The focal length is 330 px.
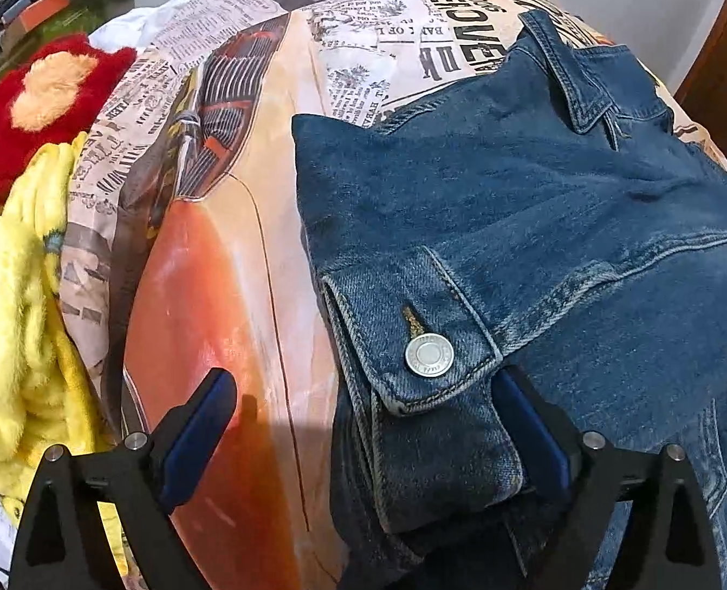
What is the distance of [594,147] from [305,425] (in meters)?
0.249

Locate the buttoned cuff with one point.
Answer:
[417, 358]

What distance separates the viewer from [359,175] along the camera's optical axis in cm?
15.4

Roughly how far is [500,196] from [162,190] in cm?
21.1

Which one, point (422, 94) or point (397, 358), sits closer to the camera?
point (397, 358)

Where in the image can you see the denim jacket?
[552, 234]

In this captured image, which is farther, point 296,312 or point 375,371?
point 296,312

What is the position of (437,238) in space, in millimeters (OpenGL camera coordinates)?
(33, 25, -143)

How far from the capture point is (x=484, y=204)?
151 millimetres

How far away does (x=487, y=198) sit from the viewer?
0.500ft

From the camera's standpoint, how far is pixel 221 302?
0.531 ft

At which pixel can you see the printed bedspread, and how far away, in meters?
[233, 234], 0.180 meters

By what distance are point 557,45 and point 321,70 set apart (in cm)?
19.5

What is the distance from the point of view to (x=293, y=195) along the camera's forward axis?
0.201m

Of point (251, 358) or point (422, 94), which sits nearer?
point (251, 358)

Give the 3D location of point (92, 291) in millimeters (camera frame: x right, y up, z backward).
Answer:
(-168, 0, -156)

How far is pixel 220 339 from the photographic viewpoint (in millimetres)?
155

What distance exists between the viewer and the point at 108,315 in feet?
0.541

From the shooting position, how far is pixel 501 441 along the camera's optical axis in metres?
0.098

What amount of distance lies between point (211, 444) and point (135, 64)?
394mm
